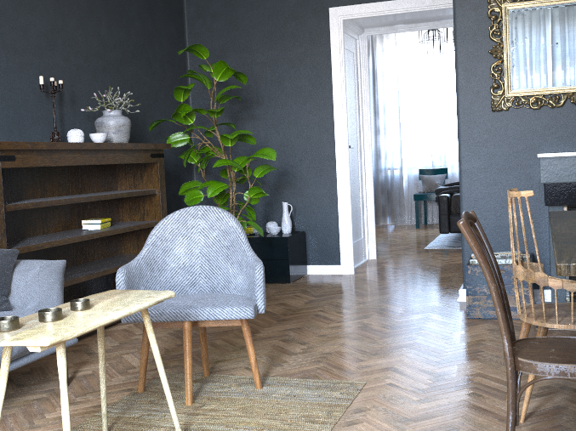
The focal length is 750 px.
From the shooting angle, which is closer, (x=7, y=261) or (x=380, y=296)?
(x=7, y=261)

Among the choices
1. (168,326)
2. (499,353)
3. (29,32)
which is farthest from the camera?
(29,32)

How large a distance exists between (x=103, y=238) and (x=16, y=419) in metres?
2.40

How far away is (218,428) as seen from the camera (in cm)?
287

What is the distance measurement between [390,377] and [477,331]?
3.26ft

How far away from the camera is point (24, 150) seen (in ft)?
13.1

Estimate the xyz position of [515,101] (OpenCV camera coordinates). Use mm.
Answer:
(1479, -743, 4900)

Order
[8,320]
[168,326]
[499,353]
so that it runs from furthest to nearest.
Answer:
[499,353] > [168,326] > [8,320]

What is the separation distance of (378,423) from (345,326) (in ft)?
5.44

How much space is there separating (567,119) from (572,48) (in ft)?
1.45

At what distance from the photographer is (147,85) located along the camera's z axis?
6144mm

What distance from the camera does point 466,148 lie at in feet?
16.5

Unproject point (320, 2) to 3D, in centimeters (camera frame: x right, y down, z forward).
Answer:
(28, -182, 641)

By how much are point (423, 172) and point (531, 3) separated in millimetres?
5948

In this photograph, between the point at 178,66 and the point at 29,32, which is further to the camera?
the point at 178,66

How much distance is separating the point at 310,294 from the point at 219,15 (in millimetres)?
2725

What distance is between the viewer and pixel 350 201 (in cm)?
646

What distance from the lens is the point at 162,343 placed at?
429 cm

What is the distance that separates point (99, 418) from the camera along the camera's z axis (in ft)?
9.99

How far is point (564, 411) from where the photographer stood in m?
2.87

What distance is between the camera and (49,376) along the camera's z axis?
3.73m

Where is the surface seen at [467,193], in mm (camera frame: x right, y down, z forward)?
(1201, -148, 5045)
